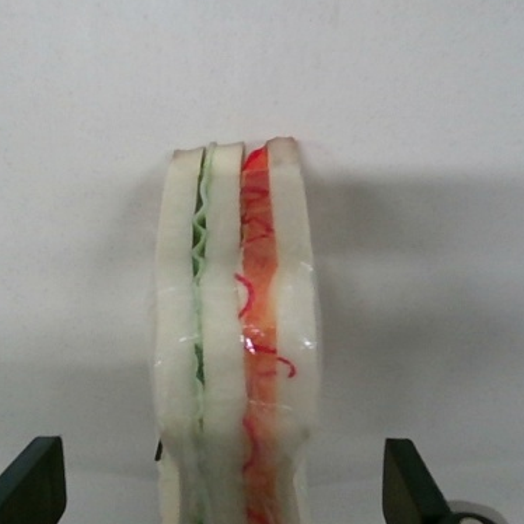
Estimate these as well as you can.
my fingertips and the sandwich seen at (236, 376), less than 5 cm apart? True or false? True
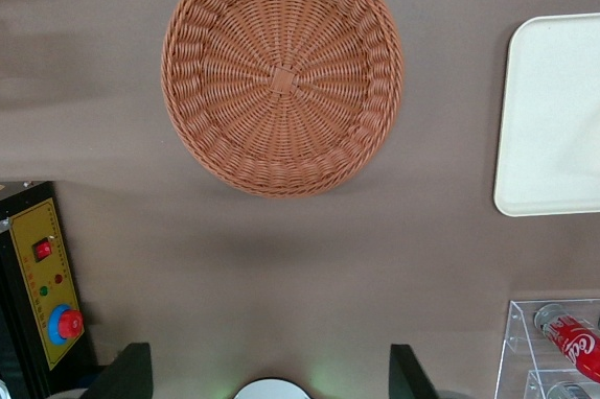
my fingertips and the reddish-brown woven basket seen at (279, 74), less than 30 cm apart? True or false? False
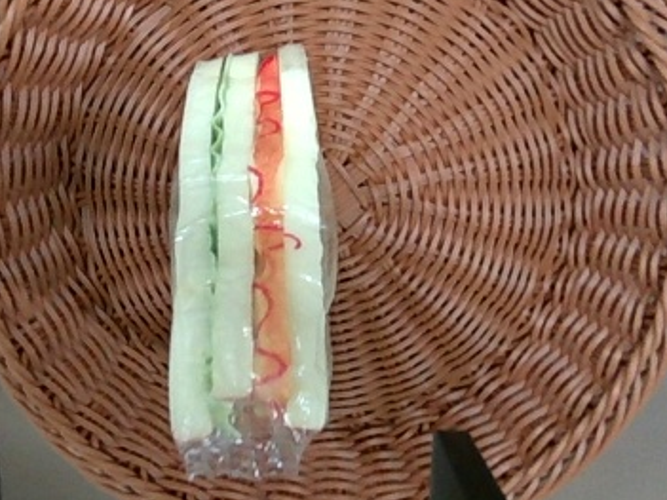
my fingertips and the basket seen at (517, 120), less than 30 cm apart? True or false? True
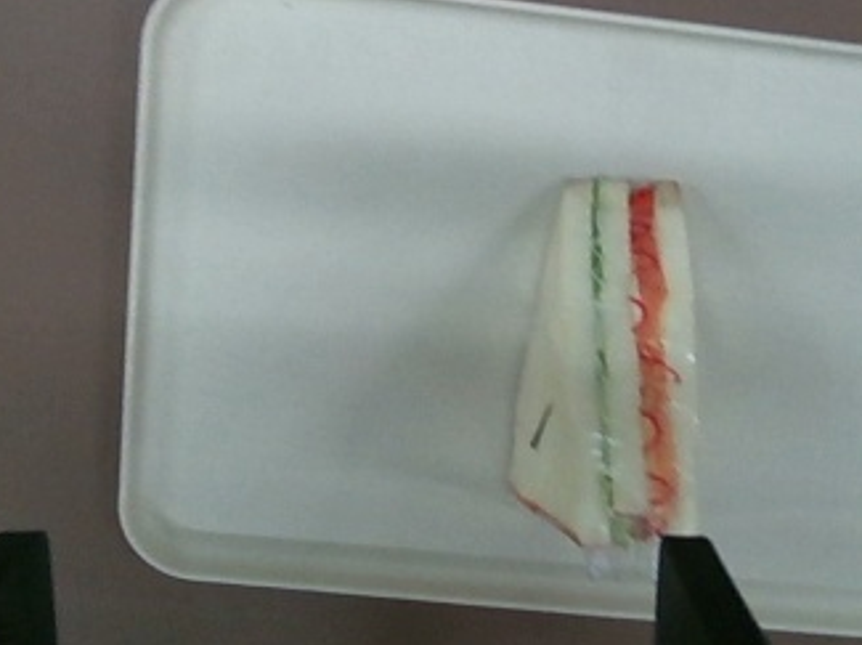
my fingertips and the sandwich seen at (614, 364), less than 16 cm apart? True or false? False
